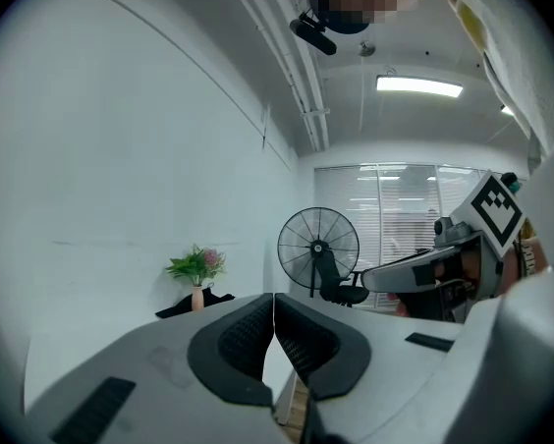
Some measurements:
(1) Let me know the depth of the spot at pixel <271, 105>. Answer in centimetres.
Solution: 161 centimetres
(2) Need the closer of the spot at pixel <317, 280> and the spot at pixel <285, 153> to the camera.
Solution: the spot at pixel <317, 280>
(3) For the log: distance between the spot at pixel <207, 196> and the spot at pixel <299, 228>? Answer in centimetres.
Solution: 89 centimetres
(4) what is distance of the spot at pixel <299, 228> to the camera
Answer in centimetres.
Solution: 141 centimetres
